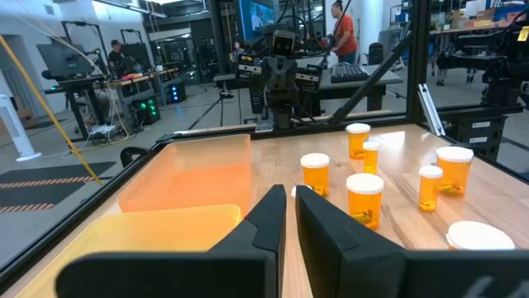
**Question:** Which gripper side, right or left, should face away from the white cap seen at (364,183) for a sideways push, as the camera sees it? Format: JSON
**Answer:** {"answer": "left"}

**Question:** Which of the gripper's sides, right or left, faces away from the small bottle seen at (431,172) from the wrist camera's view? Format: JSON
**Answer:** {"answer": "left"}

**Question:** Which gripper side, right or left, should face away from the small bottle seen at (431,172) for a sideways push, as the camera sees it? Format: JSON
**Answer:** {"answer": "left"}

